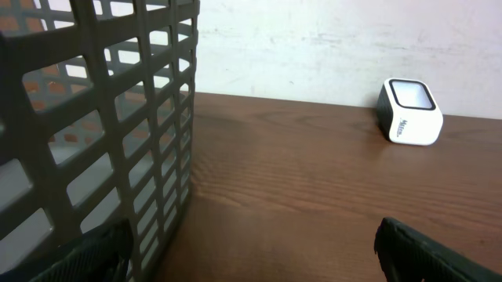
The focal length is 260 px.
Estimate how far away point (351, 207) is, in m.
0.33
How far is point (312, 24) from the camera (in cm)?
51.5
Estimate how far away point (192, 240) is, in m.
0.27
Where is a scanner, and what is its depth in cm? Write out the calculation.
Pixel: (409, 112)
Opposite edges: (377, 108), (442, 114)
Size in the image = √((442 - 377)² + (114 - 108)²) = 65 px
Real size ≈ 11.7 cm
Distance from the camera = focal length · real size / size in the image = 260 · 11.7 / 65 = 46.8 cm
